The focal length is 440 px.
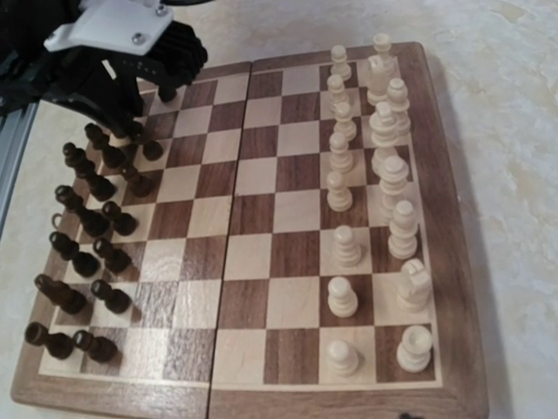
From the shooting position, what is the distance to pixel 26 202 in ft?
1.268

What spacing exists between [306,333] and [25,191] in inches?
12.34

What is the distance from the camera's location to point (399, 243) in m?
0.238

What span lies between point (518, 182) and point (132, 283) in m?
0.268

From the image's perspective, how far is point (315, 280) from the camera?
0.252 metres

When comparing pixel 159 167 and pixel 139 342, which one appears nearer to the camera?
pixel 139 342

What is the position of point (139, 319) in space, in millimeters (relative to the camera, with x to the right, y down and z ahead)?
(-83, 67, 264)

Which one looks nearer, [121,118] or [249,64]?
[121,118]

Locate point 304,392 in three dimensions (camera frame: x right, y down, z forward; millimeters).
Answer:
(15, 94, 219)

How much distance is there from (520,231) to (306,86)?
189 millimetres

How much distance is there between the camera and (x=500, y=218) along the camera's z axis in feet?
0.893

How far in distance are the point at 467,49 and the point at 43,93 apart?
13.38 inches

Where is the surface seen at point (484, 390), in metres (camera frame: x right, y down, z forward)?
(0.104, 0.090, 0.199)

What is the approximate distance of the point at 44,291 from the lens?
0.251 metres

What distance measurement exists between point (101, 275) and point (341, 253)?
16.2 cm

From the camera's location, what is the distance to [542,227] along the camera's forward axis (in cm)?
26.2

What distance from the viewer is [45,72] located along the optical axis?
0.245 m

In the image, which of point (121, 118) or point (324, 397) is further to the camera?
point (121, 118)

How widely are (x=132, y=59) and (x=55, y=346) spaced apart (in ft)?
0.584

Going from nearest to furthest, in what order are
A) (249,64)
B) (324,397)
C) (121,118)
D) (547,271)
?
(324,397)
(547,271)
(121,118)
(249,64)

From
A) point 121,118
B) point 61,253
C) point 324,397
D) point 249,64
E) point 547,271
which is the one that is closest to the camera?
point 324,397

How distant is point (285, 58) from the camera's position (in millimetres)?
366

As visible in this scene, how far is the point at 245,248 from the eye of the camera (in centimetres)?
27.4
